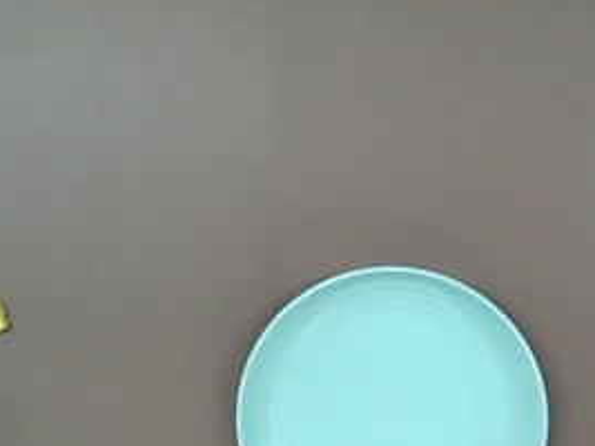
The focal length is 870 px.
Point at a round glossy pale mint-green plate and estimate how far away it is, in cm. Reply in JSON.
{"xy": [391, 389], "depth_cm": 56.6}
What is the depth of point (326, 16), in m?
0.54
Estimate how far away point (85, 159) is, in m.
0.55
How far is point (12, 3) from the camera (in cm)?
53.9
